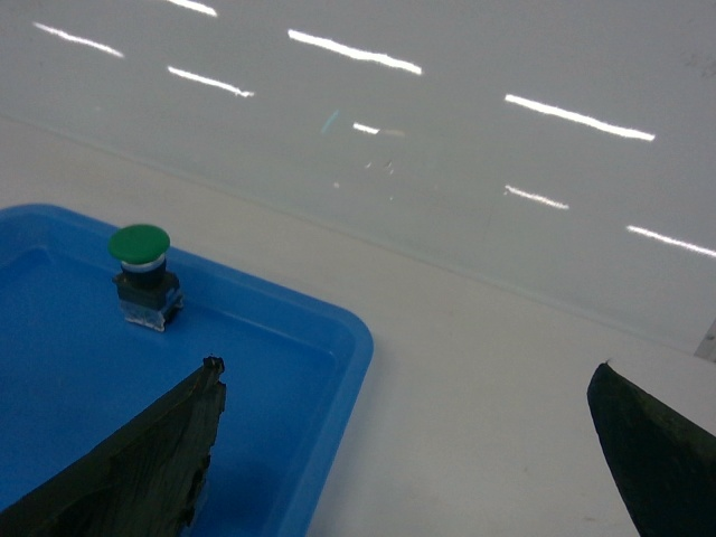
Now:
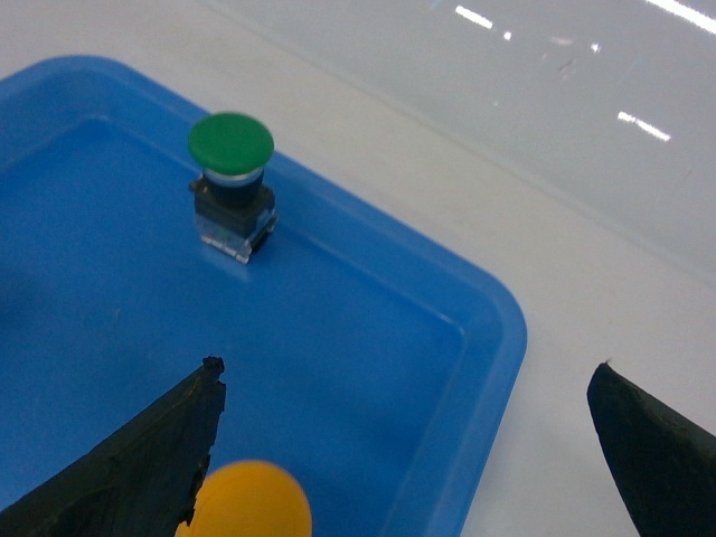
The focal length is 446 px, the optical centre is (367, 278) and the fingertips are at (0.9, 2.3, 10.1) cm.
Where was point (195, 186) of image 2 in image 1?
[117, 278]
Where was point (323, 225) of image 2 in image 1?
[221, 297]
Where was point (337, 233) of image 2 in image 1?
[231, 300]
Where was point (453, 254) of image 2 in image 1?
[315, 299]
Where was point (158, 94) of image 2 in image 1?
[86, 223]
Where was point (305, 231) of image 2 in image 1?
[208, 303]
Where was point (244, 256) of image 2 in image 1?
[160, 327]
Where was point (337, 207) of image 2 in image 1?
[231, 282]
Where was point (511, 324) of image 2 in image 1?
[361, 338]
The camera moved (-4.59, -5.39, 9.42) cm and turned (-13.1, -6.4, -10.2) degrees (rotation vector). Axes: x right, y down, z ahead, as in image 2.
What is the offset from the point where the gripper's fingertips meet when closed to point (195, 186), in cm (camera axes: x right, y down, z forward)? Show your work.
Same point in image 1: (117, 278)
Lens distortion: small
Corrected for the turn = (117, 278) rotated by (13.1, 6.4, 10.2) degrees = (184, 138)
Shift in y = 138 − 186 = -48 px
Pixels from centre = 138 − 278 = -140 px
Depth = (focal length × move down − pixels from centre × move ahead) ÷ shift = (446 × (-5.39) − (-140) × 9.42) ÷ (-48) = (-2403.94 − (-1318.8)) ÷ (-48) = -1085.14 ÷ (-48) = 22.6 cm
Right of the camera = (x − centre x) × depth ÷ focal length = (195 − 367) × 22.6 ÷ 446 = -8.7 cm
Down from the camera = (y − centre y) × depth ÷ focal length = (186 − 278) × 22.6 ÷ 446 = -4.7 cm
From the fingertips = (right, down, depth) − fingertips = (-8.7, -4.7, 22.6) − (0.9, 2.3, 10.1) = (-9.6, -7.0, 12.5) cm
Between the fingers? no
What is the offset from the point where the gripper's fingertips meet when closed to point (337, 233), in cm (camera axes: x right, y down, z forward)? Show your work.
Same point in image 1: (231, 300)
Lens distortion: small
Corrected for the turn = (231, 300) rotated by (13.1, 6.4, 10.2) degrees = (289, 178)
Shift in y = 178 − 233 = -55 px
Pixels from centre = 178 − 278 = -100 px
Depth = (focal length × move down − pixels from centre × move ahead) ÷ shift = (446 × (-5.39) − (-100) × 9.42) ÷ (-55) = (-2403.94 − (-942)) ÷ (-55) = -1461.94 ÷ (-55) = 26.6 cm
Right of the camera = (x − centre x) × depth ÷ focal length = (337 − 367) × 26.6 ÷ 446 = -1.8 cm
Down from the camera = (y − centre y) × depth ÷ focal length = (233 − 278) × 26.6 ÷ 446 = -2.7 cm
From the fingertips = (right, down, depth) − fingertips = (-1.8, -2.7, 26.6) − (0.9, 2.3, 10.1) = (-2.7, -5.0, 16.5) cm
Between the fingers? no
